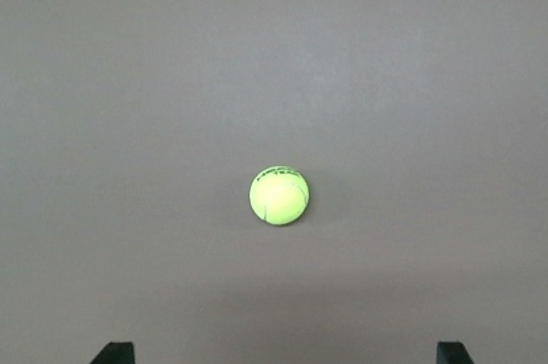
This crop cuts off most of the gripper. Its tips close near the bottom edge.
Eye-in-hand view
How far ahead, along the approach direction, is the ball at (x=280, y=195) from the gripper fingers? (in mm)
396 mm
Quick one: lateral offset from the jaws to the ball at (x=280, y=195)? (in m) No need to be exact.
left 0.03 m
